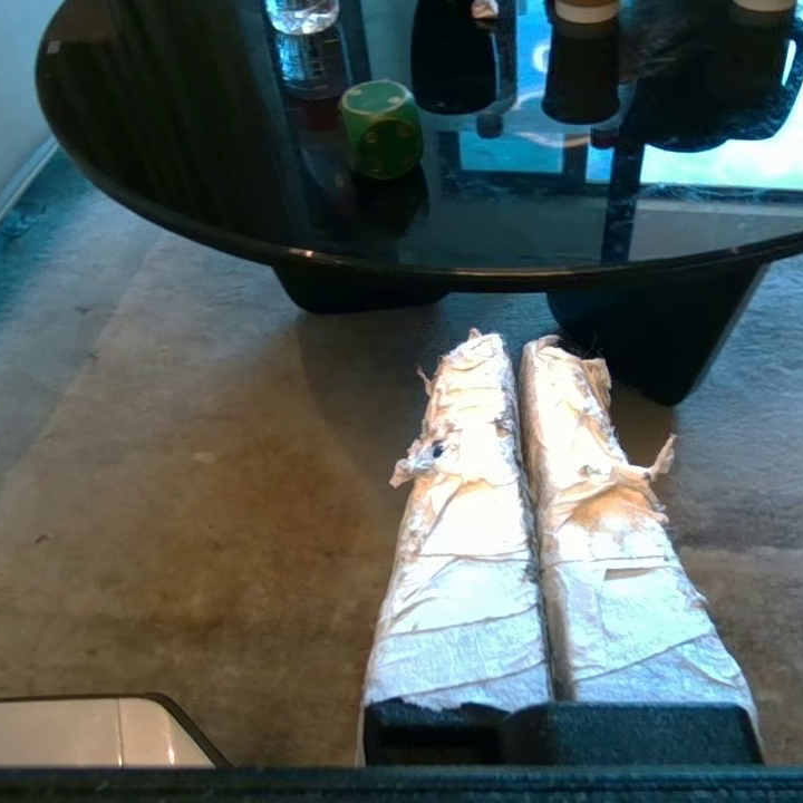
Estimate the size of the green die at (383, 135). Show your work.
Physical span ≈ 6.6 cm
Edge pixels: (373, 82), (392, 178)
Span in pixels = sqrt((392 - 373)^2 + (178 - 82)^2) = 98 px
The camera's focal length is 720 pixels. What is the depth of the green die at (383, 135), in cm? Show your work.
Distance from the camera = focal length * physical span / span in pixels = 720 * 6.6 / 98 = 48.5 cm
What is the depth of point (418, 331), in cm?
103.7
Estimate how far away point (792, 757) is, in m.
0.659
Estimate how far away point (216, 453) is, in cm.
92.5
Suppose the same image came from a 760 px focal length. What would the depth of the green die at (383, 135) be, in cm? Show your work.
Distance from the camera = focal length * physical span / span in pixels = 760 * 6.6 / 98 = 51.2 cm
